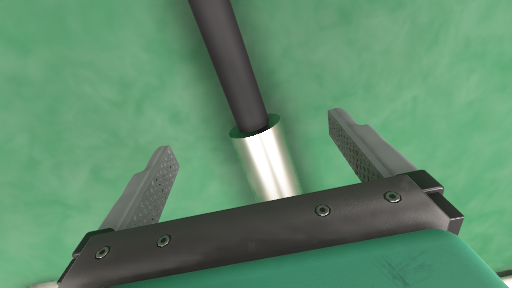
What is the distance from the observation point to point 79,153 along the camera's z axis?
9.60 inches

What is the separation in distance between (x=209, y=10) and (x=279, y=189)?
0.168 m

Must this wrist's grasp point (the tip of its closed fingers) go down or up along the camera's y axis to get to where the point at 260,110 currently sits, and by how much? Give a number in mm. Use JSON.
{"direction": "up", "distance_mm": 28}

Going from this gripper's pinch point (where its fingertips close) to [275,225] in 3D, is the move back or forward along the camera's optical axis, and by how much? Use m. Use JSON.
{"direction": "back", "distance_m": 0.096}

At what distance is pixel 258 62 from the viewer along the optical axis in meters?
0.233

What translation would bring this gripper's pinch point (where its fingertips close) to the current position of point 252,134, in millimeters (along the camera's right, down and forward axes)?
(1, -6, 46)

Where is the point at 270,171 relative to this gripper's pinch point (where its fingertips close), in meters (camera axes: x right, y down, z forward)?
(0.018, 0.030, 0.058)

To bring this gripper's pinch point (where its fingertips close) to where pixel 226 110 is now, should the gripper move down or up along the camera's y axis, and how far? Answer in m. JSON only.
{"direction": "up", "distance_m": 0.033}

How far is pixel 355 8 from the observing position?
0.742 ft

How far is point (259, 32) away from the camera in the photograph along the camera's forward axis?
8.76 inches

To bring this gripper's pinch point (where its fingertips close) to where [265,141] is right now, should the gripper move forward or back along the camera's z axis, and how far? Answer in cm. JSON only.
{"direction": "forward", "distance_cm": 4.6}

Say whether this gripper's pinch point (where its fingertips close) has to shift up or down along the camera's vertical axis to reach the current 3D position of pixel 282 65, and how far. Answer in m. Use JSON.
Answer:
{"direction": "up", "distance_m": 0.077}

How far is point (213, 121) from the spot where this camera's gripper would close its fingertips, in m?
0.098

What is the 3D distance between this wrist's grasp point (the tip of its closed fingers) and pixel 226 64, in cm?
7.1

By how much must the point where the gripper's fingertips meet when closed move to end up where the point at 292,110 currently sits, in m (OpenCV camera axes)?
(0.045, -0.034, 0.094)

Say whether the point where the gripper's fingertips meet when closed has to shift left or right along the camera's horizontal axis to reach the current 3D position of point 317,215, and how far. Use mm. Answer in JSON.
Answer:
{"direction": "right", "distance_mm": 23}

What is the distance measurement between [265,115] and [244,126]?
0.023 metres

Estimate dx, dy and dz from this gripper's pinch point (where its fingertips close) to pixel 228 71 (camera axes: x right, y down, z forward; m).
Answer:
(-0.019, -0.058, 0.029)

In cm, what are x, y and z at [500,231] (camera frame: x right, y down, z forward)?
(42.5, 15.2, 40.4)
